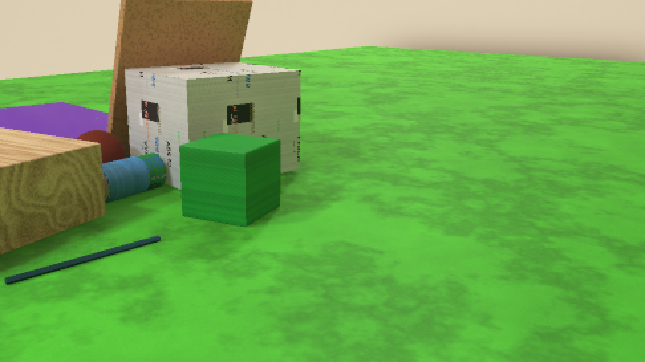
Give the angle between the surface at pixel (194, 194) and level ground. 90°.
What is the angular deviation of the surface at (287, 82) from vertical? 0°.
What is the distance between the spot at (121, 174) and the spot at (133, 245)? 3 inches.
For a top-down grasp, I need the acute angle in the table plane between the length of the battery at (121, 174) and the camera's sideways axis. 57°.
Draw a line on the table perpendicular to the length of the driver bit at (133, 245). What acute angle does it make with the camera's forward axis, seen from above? 47°.
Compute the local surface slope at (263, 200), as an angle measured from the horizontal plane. 90°.
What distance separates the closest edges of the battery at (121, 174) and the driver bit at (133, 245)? 3 inches.
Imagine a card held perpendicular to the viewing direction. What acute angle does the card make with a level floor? 74°.
